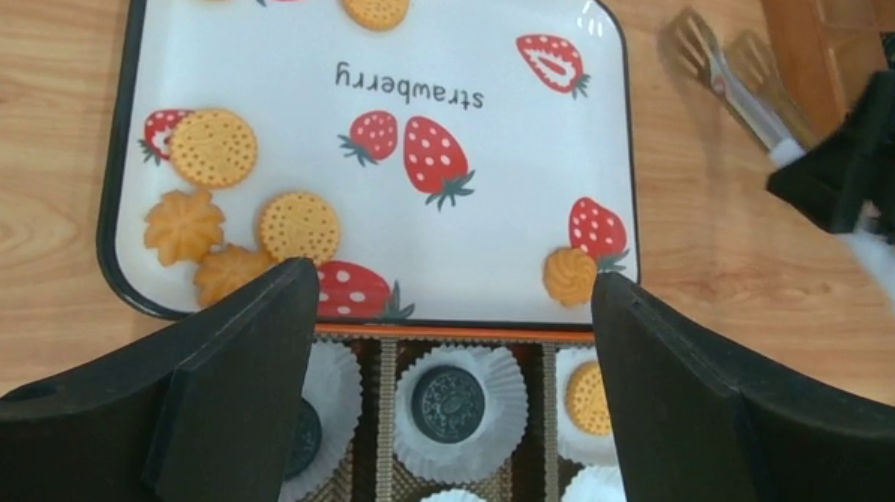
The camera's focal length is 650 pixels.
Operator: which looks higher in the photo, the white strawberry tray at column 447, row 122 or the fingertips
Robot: The white strawberry tray at column 447, row 122
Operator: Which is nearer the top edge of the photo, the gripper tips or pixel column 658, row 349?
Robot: The gripper tips
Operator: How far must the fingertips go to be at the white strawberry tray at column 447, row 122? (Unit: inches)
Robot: Around 12.2 in
